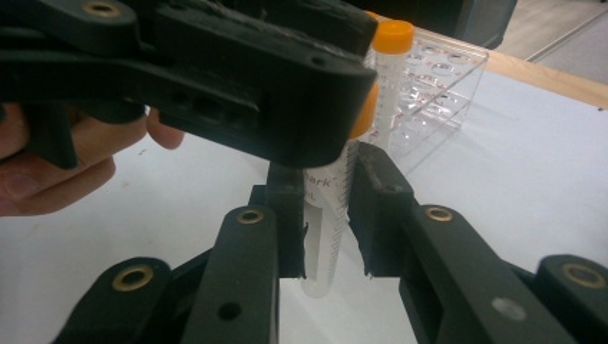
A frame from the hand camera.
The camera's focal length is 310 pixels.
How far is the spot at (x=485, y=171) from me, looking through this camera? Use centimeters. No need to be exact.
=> 25 centimeters.
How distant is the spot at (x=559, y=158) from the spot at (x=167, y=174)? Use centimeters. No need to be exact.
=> 33 centimeters.
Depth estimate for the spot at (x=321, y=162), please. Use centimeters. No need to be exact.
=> 6 centimeters.
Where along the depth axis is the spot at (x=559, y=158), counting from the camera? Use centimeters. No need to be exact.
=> 26 centimeters.
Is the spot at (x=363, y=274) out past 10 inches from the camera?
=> Nope.
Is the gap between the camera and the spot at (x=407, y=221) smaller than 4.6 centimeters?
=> Nope.
